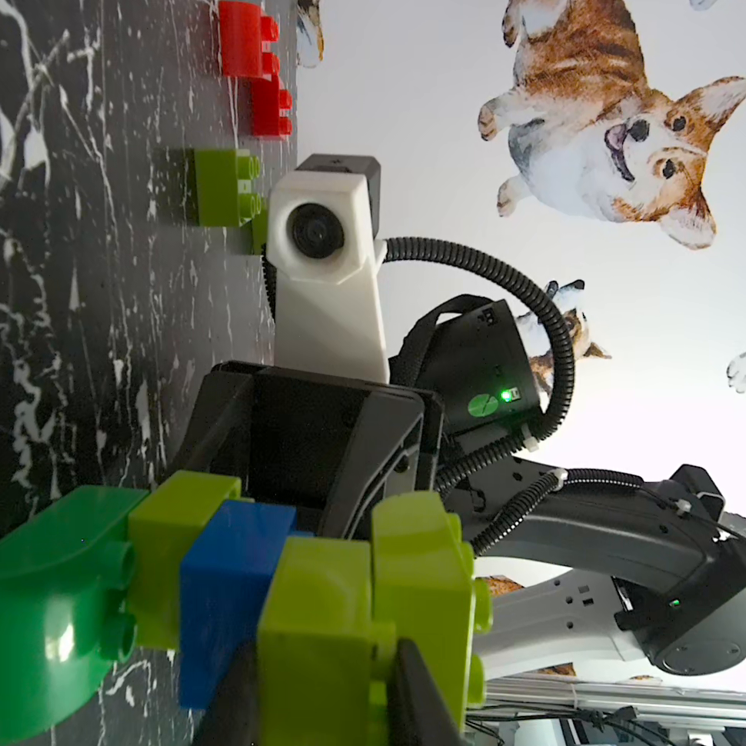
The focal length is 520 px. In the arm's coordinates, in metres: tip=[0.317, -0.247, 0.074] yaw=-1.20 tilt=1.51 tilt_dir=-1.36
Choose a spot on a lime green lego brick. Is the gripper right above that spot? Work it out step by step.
Lime green lego brick: pixel (168, 522)
Going straight down, the gripper lands at: (69, 650)
Offset right in the picture ≈ 0.026 m
Offset up in the picture ≈ 0.003 m
Picture right, in the arm's axes = (cos(yaw), sin(yaw)) = (cos(-1.20), sin(-1.20)) = (0.362, -0.932)
Picture up, in the arm's axes = (-sin(yaw), cos(yaw)) = (0.932, 0.362)
Move = offset right * picture right + offset up * picture up = 0.026 * (0.362, -0.932) + 0.003 * (0.932, 0.362) = (0.012, -0.023) m
New position = tip + move = (0.317, -0.247) + (0.012, -0.023) = (0.329, -0.270) m
Length of the move = sqrt(0.012^2 + (-0.023)^2) = 0.026 m
Lined up (within 0.02 m)? 0.026 >= 0.02, so no
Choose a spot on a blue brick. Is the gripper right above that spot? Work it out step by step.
Blue brick: pixel (229, 564)
Going straight down, the gripper lands at: (69, 650)
Offset right in the picture ≈ 0.015 m
Offset up in the picture ≈ 0.006 m
Picture right, in the arm's axes = (cos(yaw), sin(yaw)) = (cos(-1.20), sin(-1.20)) = (0.362, -0.932)
Picture up, in the arm's axes = (-sin(yaw), cos(yaw)) = (0.932, 0.362)
Move = offset right * picture right + offset up * picture up = 0.015 * (0.362, -0.932) + 0.006 * (0.932, 0.362) = (0.011, -0.012) m
New position = tip + move = (0.317, -0.247) + (0.011, -0.012) = (0.328, -0.259) m
Length of the move = sqrt(0.011^2 + (-0.012)^2) = 0.016 m
Lined up (within 0.02 m)? 0.016 < 0.02, so yes
